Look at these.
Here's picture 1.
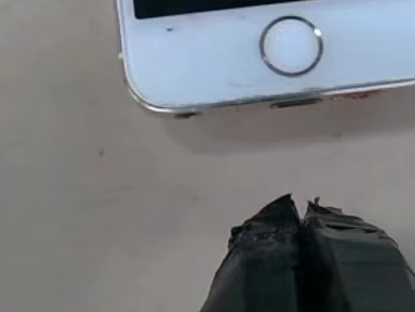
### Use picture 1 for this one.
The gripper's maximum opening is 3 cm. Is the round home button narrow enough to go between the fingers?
Yes

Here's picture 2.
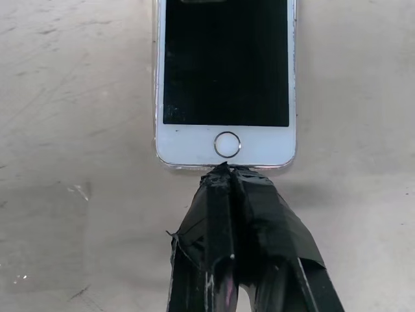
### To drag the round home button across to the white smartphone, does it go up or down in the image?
Up

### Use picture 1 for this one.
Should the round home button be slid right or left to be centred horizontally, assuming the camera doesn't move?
Left

